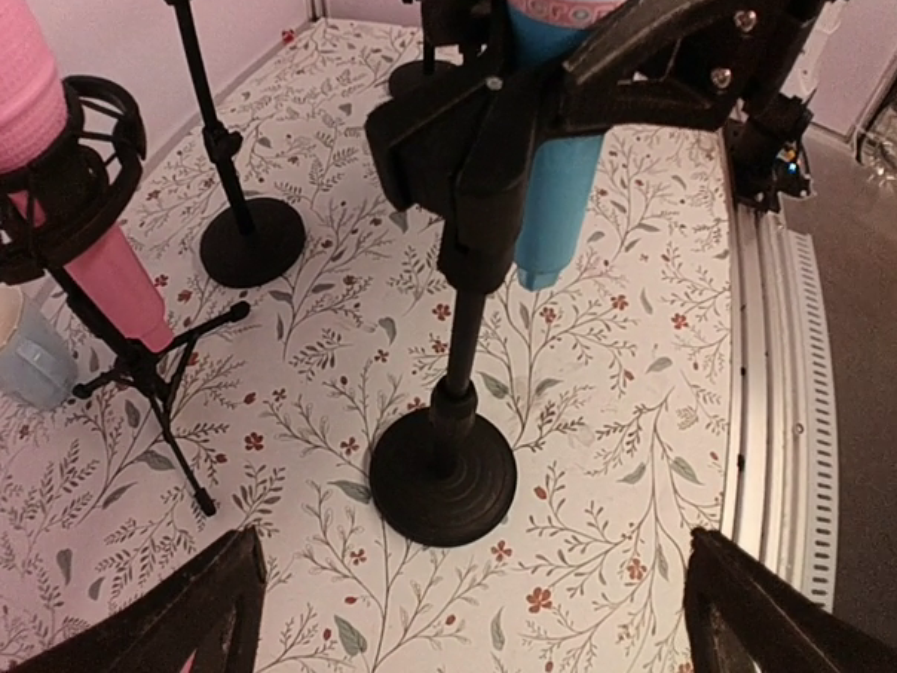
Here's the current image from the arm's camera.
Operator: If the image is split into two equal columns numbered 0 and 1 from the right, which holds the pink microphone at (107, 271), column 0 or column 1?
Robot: column 1
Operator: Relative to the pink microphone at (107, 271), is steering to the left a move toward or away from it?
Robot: toward
